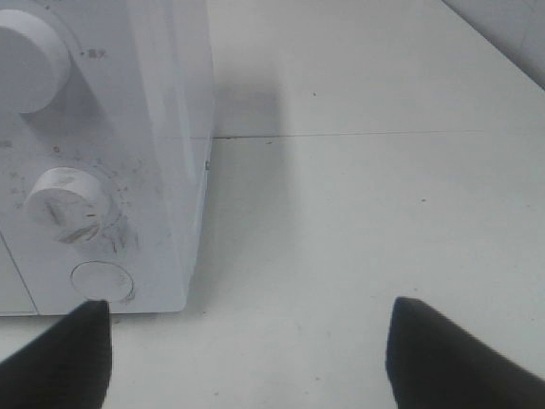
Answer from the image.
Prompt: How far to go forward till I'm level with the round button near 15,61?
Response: ~9.5cm

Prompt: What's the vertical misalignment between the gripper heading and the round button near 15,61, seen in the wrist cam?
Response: 6.0cm up

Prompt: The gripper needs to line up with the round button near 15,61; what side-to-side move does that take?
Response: 8.8cm left

